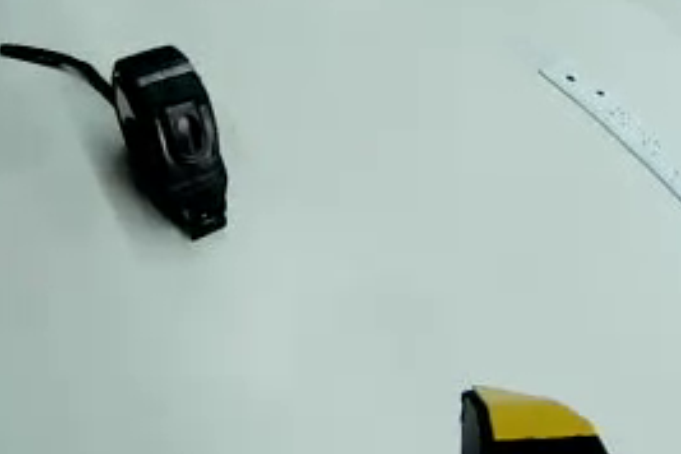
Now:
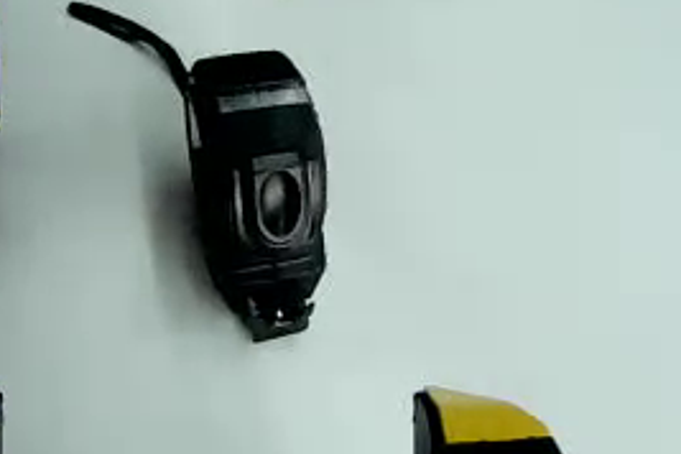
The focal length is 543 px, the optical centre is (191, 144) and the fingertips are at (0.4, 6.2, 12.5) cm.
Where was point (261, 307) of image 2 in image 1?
[192, 213]
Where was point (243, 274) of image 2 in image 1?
[174, 190]
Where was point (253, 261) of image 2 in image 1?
[179, 178]
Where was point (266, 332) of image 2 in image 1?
[199, 231]
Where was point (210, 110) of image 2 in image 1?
[133, 88]
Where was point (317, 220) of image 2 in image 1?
[215, 146]
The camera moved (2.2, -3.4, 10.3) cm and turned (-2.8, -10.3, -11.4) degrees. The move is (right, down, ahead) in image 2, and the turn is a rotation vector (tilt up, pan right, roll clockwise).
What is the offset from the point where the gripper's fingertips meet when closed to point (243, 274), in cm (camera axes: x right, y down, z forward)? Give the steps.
Match in image 1: (174, 190)
Lens distortion: small
Without the rotation = (174, 190) rotated by (2.8, 10.3, 11.4) degrees = (265, 169)
Shift in y = 169 - 274 = -105 px
Pixels from centre = 169 - 144 = 25 px
Depth = (focal length * move down - pixels from centre * move ahead) / shift = (543 * (-3.4) - 25 * 10.3) / (-105) = (-1846.2 - 257.5) / (-105) = -2103.7 / (-105) = 20.0 cm
Right of the camera = (x - centre x) * depth / focal length = (243 - 191) * 20.0 / 543 = 1.9 cm
Down from the camera = (y - centre y) * depth / focal length = (274 - 144) * 20.0 / 543 = 4.8 cm
Offset = (right, down, depth) - fingertips = (1.9, 4.8, 20.0) - (0.4, 6.2, 12.5) = (1.5, -1.4, 7.5) cm
Between the fingers? no
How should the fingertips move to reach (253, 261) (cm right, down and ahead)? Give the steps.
Match in image 1: (179, 178)
Lens distortion: small
Without the rotation = (179, 178) rotated by (2.8, 10.3, 11.4) degrees = (273, 158)
Shift in y = 158 - 261 = -103 px
Pixels from centre = 158 - 144 = 14 px
Depth = (focal length * move down - pixels from centre * move ahead) / shift = (543 * (-3.4) - 14 * 10.3) / (-103) = (-1846.2 - 144.2) / (-103) = -1990.4 / (-103) = 19.3 cm
Right of the camera ~ 2.3 cm
Down from the camera ~ 4.3 cm
Offset = (right, down, depth) - fingertips = (2.3, 4.3, 19.3) - (0.4, 6.2, 12.5) = (1.9, -1.9, 6.8) cm
Between the fingers? no
